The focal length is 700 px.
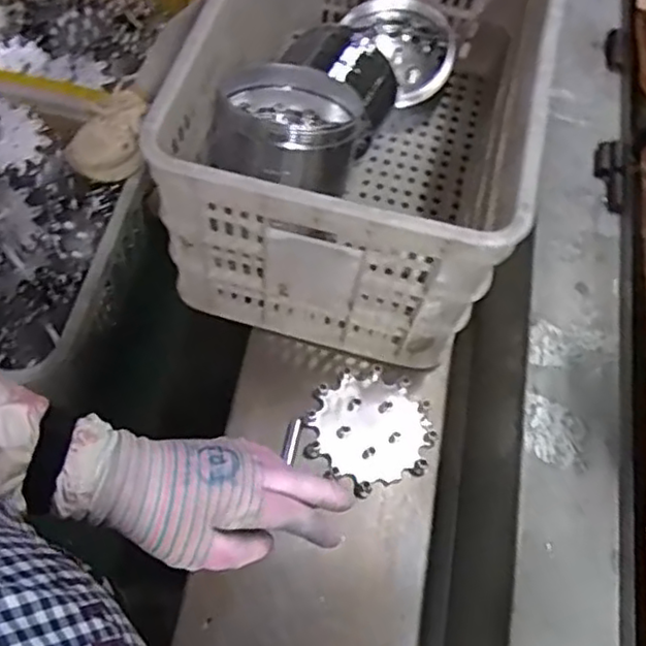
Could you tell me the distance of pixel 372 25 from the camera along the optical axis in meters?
1.013

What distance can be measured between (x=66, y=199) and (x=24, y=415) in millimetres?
974

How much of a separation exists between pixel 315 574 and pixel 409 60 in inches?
28.30

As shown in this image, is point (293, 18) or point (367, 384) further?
point (293, 18)

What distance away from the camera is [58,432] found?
0.447m

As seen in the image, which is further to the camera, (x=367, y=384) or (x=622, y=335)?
(x=367, y=384)

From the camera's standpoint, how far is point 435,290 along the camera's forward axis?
0.693m

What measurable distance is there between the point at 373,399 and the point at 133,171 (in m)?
0.733

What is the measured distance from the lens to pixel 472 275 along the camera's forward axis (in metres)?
0.663

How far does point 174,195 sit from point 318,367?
1.010ft

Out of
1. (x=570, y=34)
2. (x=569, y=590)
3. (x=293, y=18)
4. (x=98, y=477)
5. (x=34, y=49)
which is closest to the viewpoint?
(x=98, y=477)

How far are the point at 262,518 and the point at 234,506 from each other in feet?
0.068

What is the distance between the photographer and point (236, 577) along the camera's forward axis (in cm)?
72.4

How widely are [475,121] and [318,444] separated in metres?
0.539

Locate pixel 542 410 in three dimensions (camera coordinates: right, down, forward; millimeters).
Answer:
(199, 79, 651)

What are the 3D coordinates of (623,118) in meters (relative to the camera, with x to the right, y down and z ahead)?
(0.338, -0.231, 0.812)

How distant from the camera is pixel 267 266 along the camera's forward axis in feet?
2.424

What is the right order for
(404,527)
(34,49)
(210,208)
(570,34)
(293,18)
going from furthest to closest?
1. (34,49)
2. (293,18)
3. (570,34)
4. (404,527)
5. (210,208)

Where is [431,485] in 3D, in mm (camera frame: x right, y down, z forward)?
(120, 180, 786)

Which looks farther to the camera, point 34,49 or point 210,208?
point 34,49

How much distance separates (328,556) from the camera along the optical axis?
0.740 m

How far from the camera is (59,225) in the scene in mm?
1292

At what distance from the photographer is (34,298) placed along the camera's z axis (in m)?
1.346
